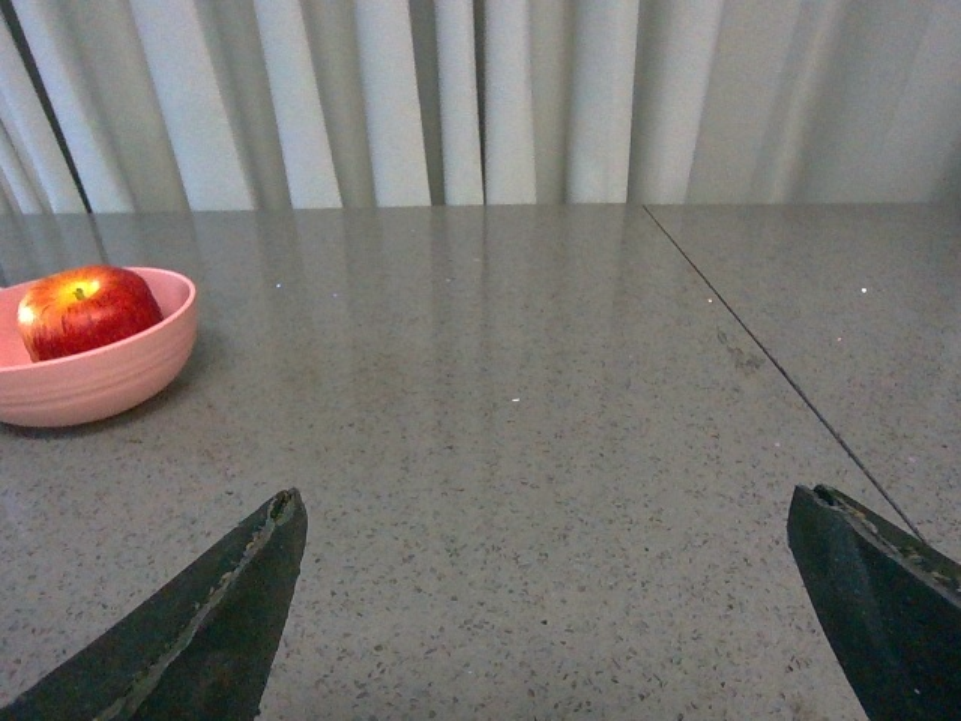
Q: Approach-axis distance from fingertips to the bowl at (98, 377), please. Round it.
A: About 17 cm, forward only.
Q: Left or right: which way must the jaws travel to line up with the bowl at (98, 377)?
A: I'd say left.
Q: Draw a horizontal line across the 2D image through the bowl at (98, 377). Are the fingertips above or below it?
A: In the 2D image, the fingertips are below the bowl at (98, 377).
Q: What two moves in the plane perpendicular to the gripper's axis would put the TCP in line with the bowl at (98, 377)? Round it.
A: Go 19 cm left and 8 cm down.
